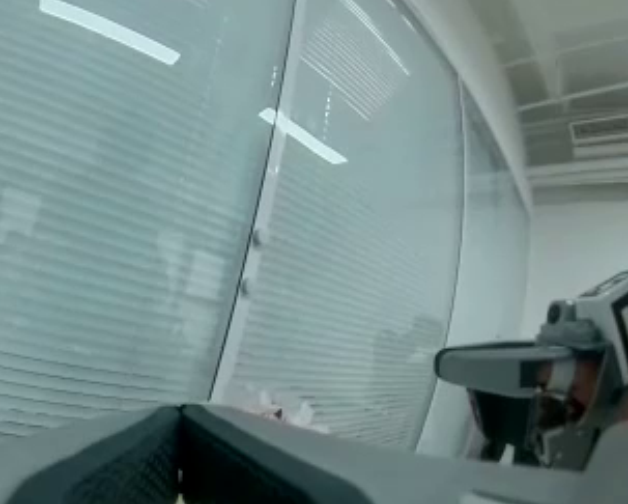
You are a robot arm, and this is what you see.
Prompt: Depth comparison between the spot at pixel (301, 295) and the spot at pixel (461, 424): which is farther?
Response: The spot at pixel (461, 424)

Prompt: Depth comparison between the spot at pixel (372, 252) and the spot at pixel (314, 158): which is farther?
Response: The spot at pixel (372, 252)

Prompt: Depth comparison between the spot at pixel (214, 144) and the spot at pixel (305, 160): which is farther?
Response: The spot at pixel (305, 160)

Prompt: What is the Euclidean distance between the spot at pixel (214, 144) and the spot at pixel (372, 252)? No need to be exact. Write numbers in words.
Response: Five hundred thirty-six millimetres

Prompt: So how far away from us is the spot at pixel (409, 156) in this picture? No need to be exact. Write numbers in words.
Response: One thousand ninety-three millimetres

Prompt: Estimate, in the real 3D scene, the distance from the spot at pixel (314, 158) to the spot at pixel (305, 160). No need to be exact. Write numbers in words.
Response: Twenty-nine millimetres

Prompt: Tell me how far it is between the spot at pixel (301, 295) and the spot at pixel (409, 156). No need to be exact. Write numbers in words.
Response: Six hundred sixty-eight millimetres

